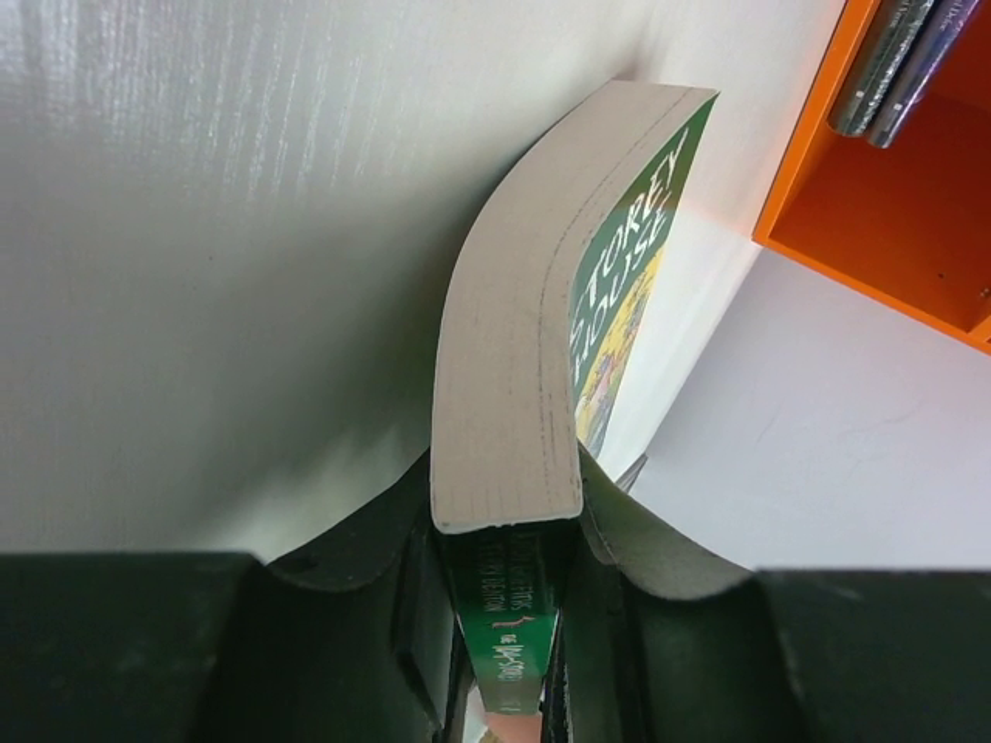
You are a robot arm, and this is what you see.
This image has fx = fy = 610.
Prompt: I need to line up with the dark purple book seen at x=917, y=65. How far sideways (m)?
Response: Right by 0.243 m

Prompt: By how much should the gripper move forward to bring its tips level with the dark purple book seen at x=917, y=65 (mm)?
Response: 291 mm

